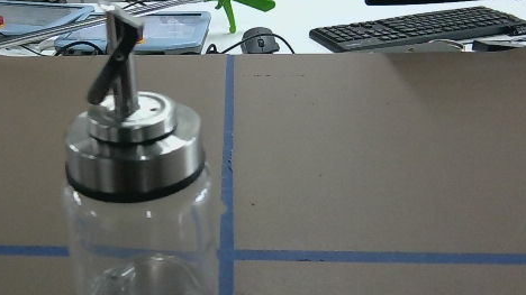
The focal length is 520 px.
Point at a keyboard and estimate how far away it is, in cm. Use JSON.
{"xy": [477, 21], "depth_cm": 108.3}
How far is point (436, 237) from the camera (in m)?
0.376
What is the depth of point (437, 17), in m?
1.116
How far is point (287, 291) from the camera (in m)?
0.334
